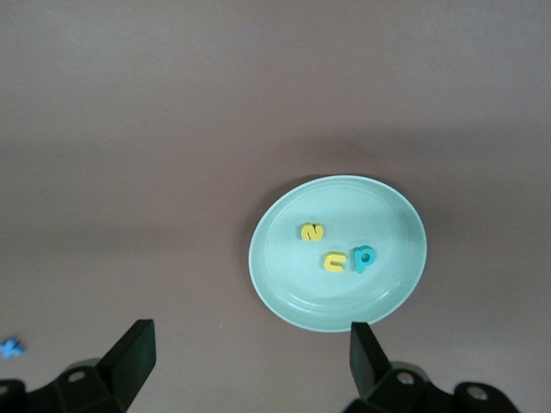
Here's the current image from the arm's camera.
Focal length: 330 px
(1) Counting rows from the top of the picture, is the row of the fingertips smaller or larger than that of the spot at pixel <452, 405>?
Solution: Smaller
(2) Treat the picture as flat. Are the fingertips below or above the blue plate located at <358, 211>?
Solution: Below
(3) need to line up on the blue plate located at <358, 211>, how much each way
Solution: 103 mm right; 31 mm up
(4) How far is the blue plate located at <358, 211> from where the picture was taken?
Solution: Around 372 mm
